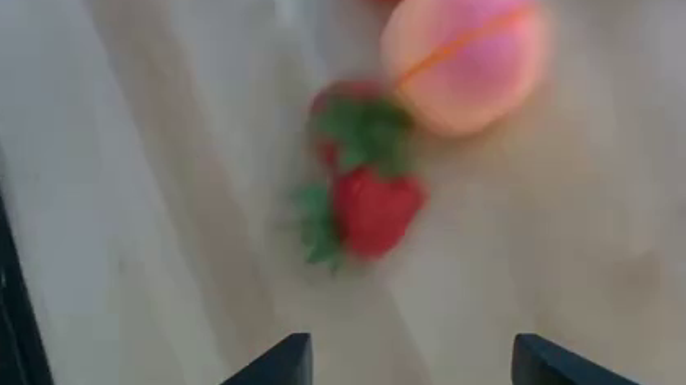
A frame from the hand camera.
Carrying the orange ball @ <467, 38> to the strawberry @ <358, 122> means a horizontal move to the left in the frame.
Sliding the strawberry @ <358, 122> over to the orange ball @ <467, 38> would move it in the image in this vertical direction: up.
